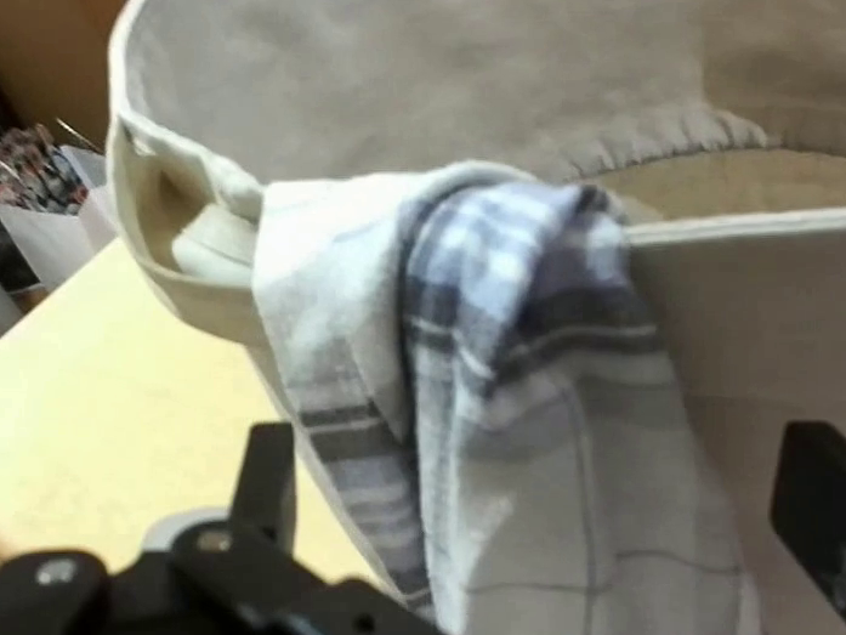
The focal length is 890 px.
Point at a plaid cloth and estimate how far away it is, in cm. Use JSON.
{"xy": [473, 364], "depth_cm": 17.6}
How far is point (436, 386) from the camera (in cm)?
18.9
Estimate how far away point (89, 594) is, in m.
0.104
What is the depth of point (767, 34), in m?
0.472
